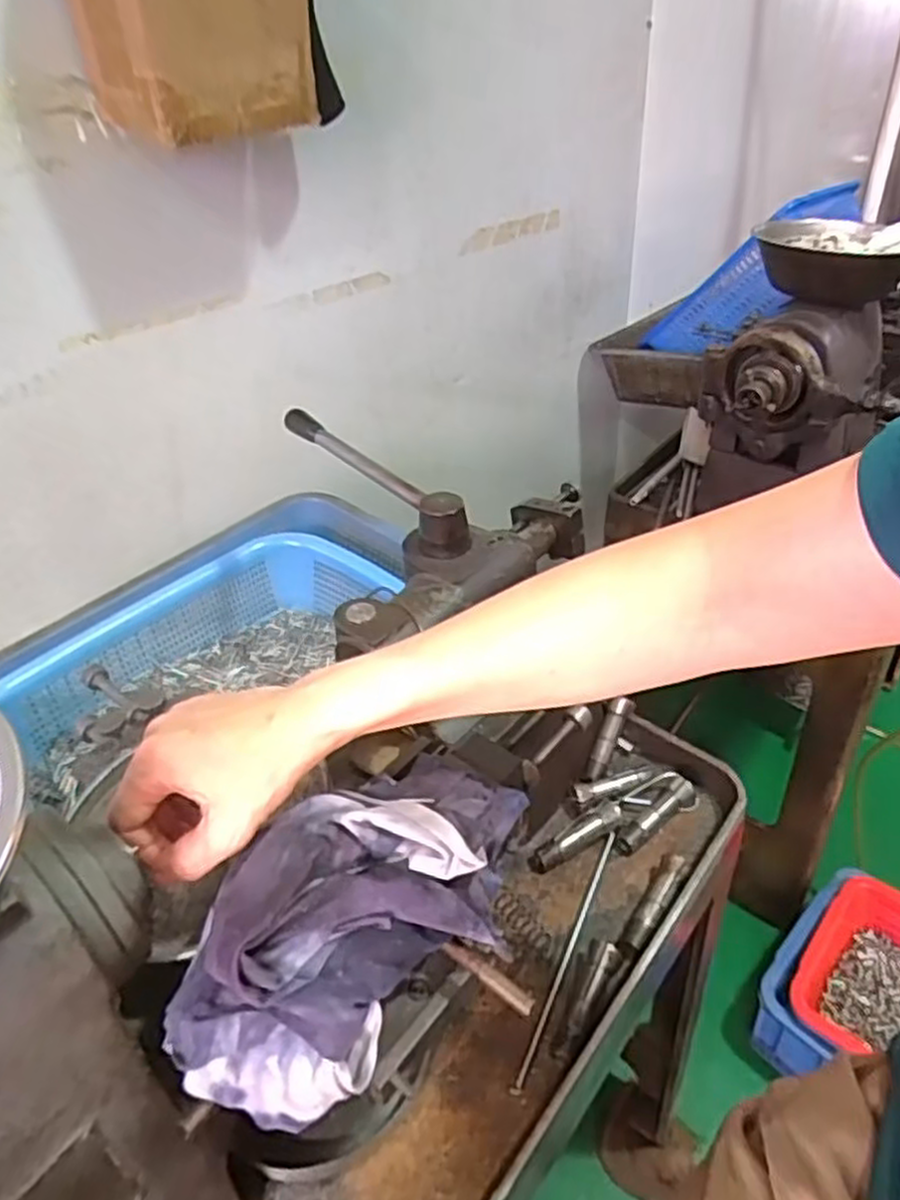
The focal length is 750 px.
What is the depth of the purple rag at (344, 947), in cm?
34.6
